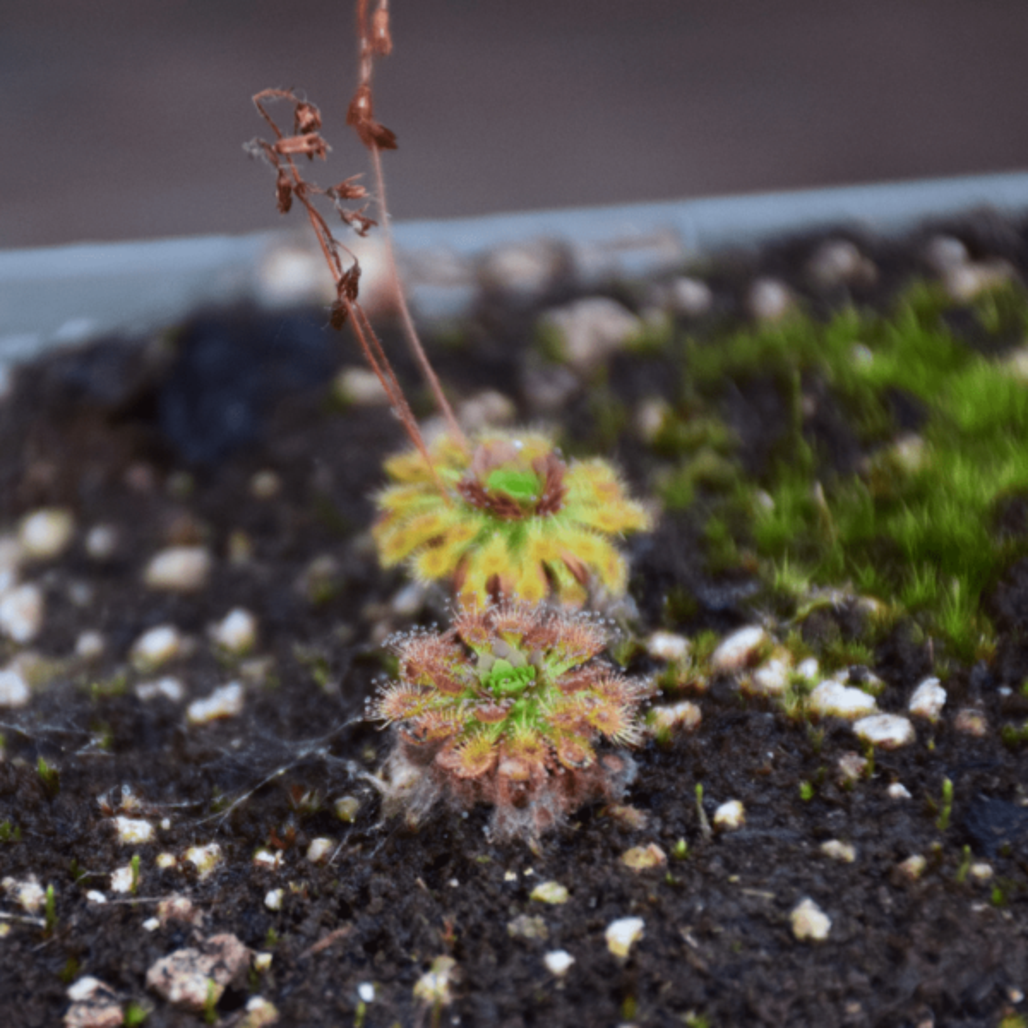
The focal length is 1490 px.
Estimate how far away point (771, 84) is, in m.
0.134
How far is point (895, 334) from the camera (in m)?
0.123
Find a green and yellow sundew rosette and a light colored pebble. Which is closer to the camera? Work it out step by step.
Green and yellow sundew rosette: at (508, 521), depth ≈ 9.9 cm
Light colored pebble: at (591, 329), depth ≈ 12.8 cm
Depths: 9.9 < 12.8
Closer: green and yellow sundew rosette
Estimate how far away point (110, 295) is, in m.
0.136
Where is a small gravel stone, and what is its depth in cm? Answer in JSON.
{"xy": [199, 972], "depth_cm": 8.3}
